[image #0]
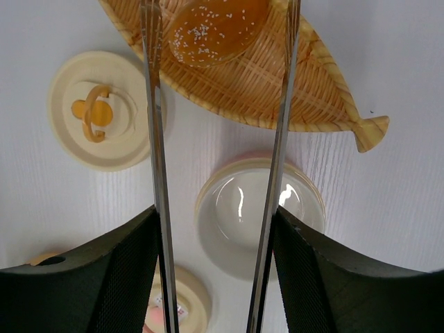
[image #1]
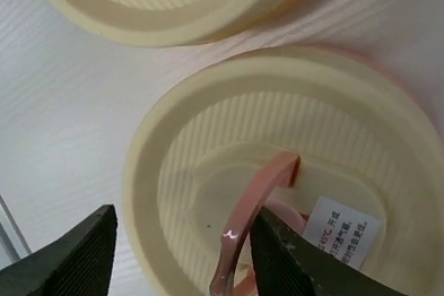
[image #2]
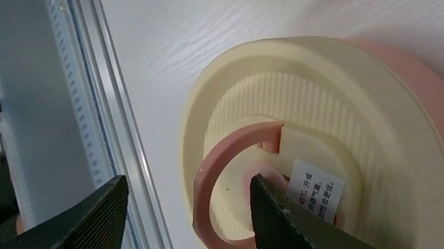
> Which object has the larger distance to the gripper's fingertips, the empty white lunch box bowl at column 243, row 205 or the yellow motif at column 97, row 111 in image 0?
the yellow motif
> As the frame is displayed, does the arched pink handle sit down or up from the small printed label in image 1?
up
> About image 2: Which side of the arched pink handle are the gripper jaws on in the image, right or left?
left
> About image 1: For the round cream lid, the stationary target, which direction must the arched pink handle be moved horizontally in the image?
right
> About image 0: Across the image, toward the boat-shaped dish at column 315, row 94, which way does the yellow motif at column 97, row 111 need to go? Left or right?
right
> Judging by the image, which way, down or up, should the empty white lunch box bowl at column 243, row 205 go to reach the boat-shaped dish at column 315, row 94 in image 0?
up
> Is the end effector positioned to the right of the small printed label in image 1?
no
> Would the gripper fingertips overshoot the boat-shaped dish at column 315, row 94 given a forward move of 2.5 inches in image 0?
no
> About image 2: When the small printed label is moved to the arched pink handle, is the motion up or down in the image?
up
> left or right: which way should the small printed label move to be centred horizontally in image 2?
left
